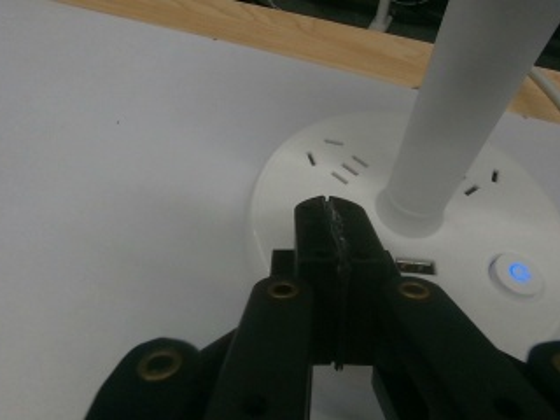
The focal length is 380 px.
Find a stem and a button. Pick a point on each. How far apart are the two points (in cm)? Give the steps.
Stem: pixel (478, 97), depth ≈ 8.9 cm
Button: pixel (520, 273), depth ≈ 12.2 cm
Offset in the image plane ≈ 5.6 cm
Depth offset = 12.2 - 8.9 = 3.3 cm
Straight-line distance = sqrt(offset in the image plane^2 + depth offset^2) = sqrt(5.6^2 + 3.3^2) = 6.5 cm
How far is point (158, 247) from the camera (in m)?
0.159
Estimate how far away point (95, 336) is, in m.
0.136
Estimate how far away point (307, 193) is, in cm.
14.3
